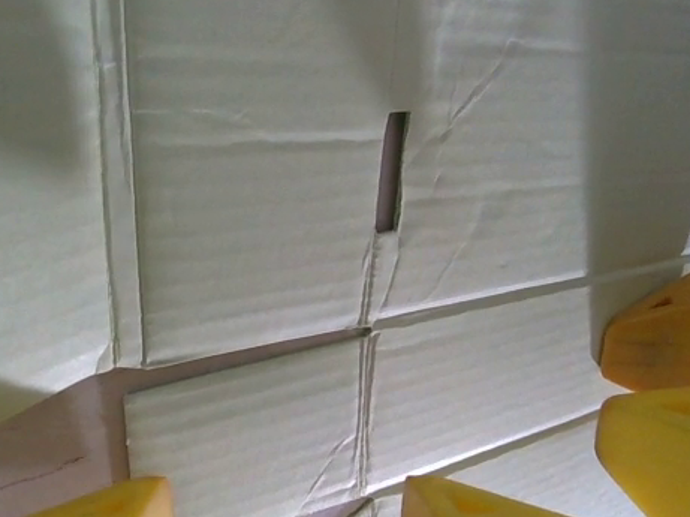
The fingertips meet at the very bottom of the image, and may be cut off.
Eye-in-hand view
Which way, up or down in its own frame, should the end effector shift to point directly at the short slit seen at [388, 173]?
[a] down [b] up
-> b
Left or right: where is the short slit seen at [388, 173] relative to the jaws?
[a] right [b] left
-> a
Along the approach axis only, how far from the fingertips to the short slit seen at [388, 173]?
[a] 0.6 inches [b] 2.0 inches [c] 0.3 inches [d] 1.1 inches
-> d
